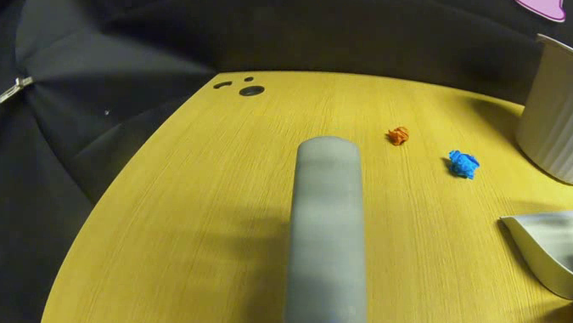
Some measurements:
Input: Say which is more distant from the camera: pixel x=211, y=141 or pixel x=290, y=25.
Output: pixel x=290, y=25
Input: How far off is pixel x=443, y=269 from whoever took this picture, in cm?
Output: 21.8 cm
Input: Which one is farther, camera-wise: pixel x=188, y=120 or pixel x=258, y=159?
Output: pixel x=188, y=120
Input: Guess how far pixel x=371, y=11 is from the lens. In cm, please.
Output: 45.0 cm
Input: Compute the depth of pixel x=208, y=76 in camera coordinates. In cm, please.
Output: 69.2 cm
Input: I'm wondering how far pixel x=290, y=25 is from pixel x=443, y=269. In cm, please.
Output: 57.5 cm
